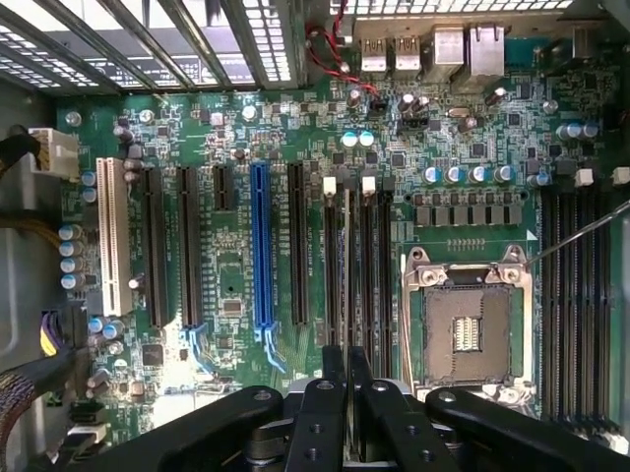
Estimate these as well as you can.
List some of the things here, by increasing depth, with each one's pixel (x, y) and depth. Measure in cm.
- thin metal rod: [25, 24], 14.2 cm
- black cable bundle: [20, 385], 15.2 cm
- thin metal rod: [200, 41], 16.0 cm
- thin metal rod: [155, 47], 16.5 cm
- thin metal rod: [15, 58], 16.9 cm
- red wire: [312, 31], 18.8 cm
- thin metal rod: [260, 70], 18.9 cm
- white power connector: [58, 156], 19.9 cm
- green motherboard: [292, 221], 21.5 cm
- thin metal rod: [407, 372], 22.2 cm

